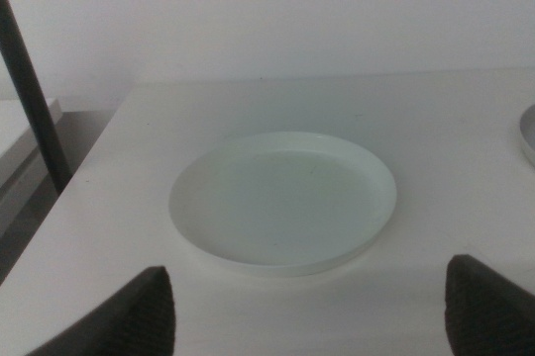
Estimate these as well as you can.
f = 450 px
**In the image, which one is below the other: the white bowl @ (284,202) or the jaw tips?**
The jaw tips.

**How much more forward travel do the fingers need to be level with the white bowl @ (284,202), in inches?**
Approximately 10.0 inches.

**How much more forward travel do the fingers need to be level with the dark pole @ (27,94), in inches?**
Approximately 11.0 inches.

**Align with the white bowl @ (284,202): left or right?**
Left.

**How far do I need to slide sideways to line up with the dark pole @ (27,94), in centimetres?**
Left by 23.3 centimetres.

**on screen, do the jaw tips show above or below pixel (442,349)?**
Above.

